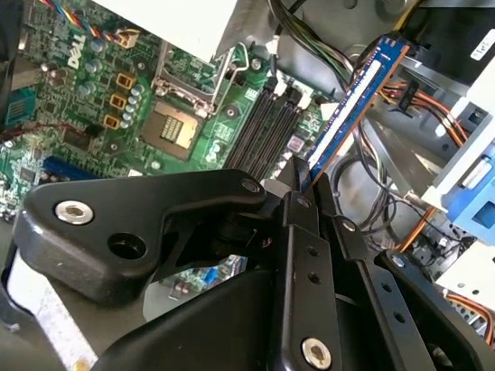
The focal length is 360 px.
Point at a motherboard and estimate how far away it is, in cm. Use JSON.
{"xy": [135, 107], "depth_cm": 28.6}
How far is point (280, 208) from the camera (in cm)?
11.6
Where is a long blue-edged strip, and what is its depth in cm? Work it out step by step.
Pixel: (390, 51)
Edges: (311, 170), (396, 41)
Apparent size = √((396 - 311)² + (170 - 41)²) = 154 px
True size ≈ 6.0 cm
Distance = focal length × true size / apparent size = 360 × 6.0 / 154 = 14.0 cm
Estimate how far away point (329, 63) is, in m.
0.266
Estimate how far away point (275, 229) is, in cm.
10.8
